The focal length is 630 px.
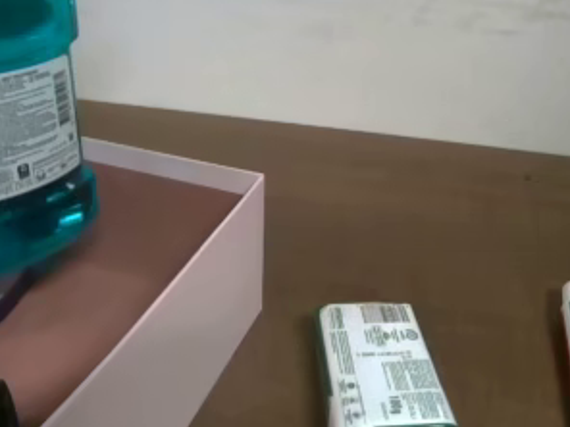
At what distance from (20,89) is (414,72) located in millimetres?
408

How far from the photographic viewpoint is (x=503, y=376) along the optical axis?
34.2 cm

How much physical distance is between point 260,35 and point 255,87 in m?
0.054

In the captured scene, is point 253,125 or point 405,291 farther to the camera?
point 253,125

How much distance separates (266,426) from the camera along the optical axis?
31.0 centimetres

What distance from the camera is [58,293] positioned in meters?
0.392

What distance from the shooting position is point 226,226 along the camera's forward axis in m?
0.296

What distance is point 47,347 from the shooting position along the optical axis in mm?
353

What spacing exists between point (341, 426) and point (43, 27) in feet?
0.702

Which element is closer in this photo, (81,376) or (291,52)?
(81,376)

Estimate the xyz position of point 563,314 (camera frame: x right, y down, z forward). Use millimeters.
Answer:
(166, 60, 366)

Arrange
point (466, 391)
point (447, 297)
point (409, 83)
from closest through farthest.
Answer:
1. point (466, 391)
2. point (447, 297)
3. point (409, 83)

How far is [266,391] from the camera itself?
33.0cm

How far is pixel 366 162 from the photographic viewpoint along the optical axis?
0.568m

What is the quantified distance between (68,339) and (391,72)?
15.15 inches

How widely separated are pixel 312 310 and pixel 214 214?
0.287 ft

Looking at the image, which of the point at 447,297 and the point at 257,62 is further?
the point at 257,62

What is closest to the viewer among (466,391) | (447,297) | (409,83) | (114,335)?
(466,391)

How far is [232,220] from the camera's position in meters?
0.300

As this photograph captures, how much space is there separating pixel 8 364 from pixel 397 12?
0.428 meters

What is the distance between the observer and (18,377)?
33.3cm

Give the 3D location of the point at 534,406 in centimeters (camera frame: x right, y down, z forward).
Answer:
(13.1, 10.1, 32.3)

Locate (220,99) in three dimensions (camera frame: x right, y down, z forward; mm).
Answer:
(-65, -118, 643)
